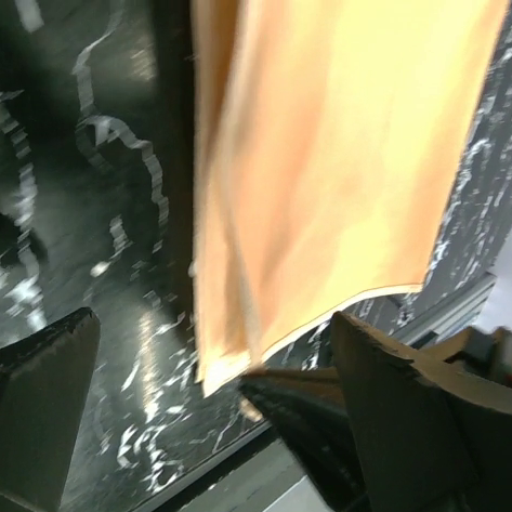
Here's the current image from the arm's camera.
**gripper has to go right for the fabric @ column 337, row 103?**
yep

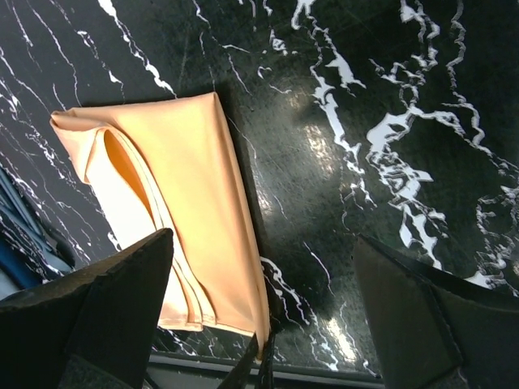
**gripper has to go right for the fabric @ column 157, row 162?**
nope

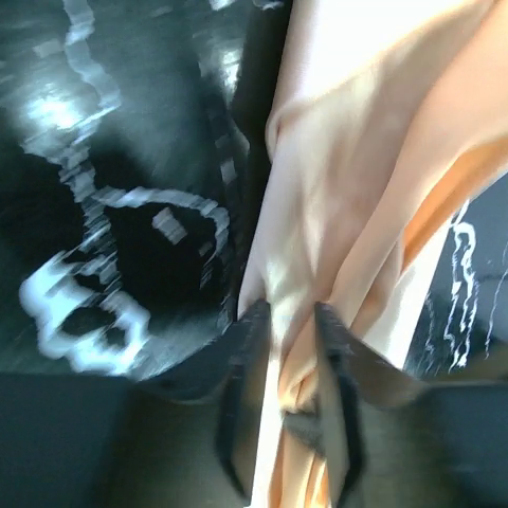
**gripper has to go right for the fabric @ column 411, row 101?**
yep

